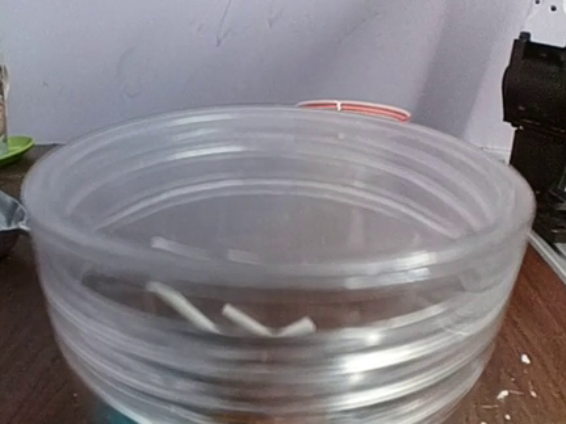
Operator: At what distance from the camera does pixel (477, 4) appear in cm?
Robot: 53.4 cm.
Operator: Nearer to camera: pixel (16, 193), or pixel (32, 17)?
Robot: Pixel (16, 193).
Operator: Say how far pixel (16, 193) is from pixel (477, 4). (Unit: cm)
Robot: 61.9 cm.
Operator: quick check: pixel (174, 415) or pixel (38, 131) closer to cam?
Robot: Pixel (174, 415).
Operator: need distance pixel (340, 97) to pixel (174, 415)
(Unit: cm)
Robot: 57.6 cm.
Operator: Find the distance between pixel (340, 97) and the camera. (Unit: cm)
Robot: 59.7 cm.
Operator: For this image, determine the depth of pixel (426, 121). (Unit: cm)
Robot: 60.3 cm.
